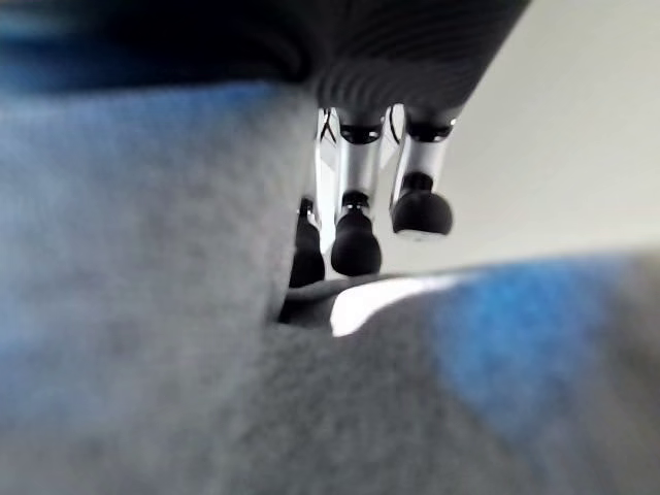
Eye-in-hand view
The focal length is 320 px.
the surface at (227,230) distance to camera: 59 millimeters
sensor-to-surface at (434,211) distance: 126 millimeters
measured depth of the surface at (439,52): 63 millimeters
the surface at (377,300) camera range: 63 millimeters
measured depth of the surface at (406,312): 59 millimeters
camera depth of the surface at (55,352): 45 millimeters
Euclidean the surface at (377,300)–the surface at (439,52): 49 millimeters
